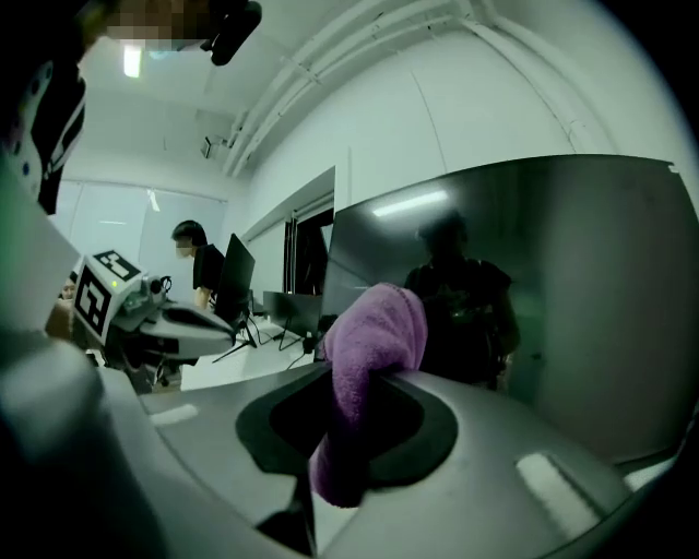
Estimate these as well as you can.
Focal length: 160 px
Kindly provide the distance between the spot at pixel x=436, y=223 and the purple cloth seen at x=371, y=340. Approximately 18.2 cm
Can you estimate how far the spot at pixel x=305, y=360 is from the spot at pixel x=248, y=369? Approximately 22.5 cm
Which would the camera see as farther away: the spot at pixel x=305, y=360 or the purple cloth seen at x=371, y=340? The spot at pixel x=305, y=360
If I'm looking through this camera, how far away is the spot at pixel x=305, y=195? Approximately 131.6 cm
how far away is the spot at pixel x=275, y=252 from the camera in this shot Approximately 178.1 cm
Tell me how far into the scene the spot at pixel x=468, y=189 sits, measured from the camera. Approximately 17.2 cm
Check which of the spot at pixel x=253, y=254 and the spot at pixel x=248, y=369 is farther from the camera. The spot at pixel x=253, y=254
